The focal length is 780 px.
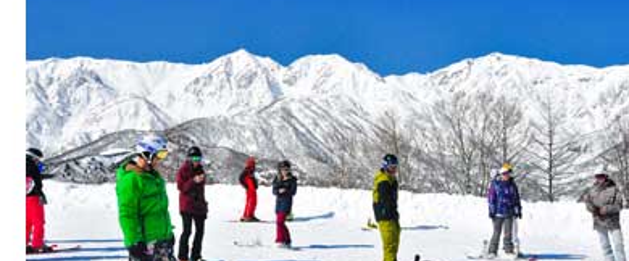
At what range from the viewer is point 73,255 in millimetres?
13153

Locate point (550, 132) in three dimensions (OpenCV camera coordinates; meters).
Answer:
(16.47, 0.18, 53.98)

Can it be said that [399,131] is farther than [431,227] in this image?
Yes

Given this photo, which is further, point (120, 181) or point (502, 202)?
point (502, 202)

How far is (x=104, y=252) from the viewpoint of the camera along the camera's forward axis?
1377cm

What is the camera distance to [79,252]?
1367cm

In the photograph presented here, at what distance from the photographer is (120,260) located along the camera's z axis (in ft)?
41.7

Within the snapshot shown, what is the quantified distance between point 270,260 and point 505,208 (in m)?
4.04

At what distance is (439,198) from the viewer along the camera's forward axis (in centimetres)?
2258

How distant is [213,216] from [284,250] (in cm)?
826

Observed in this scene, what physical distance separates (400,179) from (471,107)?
1192 cm

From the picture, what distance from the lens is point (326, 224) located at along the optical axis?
20.3 metres

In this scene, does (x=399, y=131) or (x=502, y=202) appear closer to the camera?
(x=502, y=202)

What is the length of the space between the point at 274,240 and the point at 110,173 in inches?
1439

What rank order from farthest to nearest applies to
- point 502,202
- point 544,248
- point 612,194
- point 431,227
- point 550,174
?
point 550,174 → point 431,227 → point 544,248 → point 502,202 → point 612,194

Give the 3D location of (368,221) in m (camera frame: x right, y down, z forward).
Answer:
(1.35, 2.27, 19.52)

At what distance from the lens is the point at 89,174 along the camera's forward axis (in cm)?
5320

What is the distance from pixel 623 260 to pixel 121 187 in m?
7.51

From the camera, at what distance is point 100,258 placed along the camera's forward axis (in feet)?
42.2

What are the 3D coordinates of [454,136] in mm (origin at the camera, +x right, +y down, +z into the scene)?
(10095, 413, 56331)

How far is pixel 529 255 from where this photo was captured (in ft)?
45.4

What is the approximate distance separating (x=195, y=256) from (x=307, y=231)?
6892 millimetres

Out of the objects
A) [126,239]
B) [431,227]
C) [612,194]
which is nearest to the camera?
[126,239]
